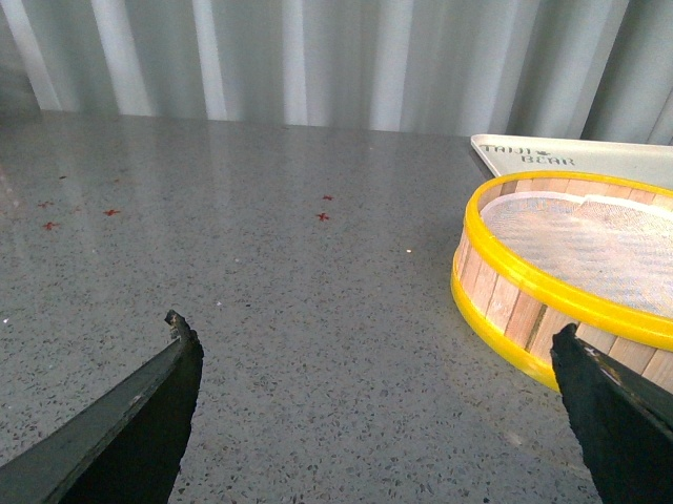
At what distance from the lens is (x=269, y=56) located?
26.02 inches

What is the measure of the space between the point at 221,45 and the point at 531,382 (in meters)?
0.639

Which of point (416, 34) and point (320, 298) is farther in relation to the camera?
point (416, 34)

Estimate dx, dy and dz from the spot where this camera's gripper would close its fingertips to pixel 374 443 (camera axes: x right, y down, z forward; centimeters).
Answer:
(1.1, 7.1, 10.6)

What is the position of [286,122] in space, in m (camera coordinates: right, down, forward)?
(-0.084, -0.232, 0.714)

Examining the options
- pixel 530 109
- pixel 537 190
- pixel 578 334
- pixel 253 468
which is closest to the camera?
pixel 253 468

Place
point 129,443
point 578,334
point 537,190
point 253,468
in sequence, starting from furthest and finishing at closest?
1. point 537,190
2. point 578,334
3. point 253,468
4. point 129,443

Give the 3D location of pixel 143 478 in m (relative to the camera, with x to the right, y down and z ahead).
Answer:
(-0.035, 0.040, 0.075)

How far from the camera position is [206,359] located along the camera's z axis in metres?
0.251

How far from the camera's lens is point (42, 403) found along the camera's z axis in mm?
219

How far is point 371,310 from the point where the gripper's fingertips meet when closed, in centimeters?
19.9

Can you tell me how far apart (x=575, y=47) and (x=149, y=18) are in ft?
2.124

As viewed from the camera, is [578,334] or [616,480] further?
[578,334]

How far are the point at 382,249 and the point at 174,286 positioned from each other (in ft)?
0.576

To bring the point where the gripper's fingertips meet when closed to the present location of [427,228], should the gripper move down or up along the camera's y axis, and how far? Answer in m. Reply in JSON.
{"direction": "up", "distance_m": 0.051}

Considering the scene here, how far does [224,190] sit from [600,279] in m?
0.368

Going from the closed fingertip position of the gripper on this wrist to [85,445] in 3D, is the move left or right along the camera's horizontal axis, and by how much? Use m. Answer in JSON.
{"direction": "left", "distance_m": 0.047}

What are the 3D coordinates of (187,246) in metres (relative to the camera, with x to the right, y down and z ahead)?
(-0.128, -0.011, 0.363)

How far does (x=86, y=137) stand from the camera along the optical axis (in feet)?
2.027

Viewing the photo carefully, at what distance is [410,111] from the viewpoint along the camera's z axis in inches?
27.73

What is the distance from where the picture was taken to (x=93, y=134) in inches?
24.60

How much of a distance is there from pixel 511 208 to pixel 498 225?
3.0 centimetres

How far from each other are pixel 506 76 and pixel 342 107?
0.259 metres

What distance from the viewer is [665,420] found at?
70mm

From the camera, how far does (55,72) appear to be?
691 mm

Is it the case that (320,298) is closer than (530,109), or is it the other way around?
(320,298)

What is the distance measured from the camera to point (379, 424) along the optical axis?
21.8 cm
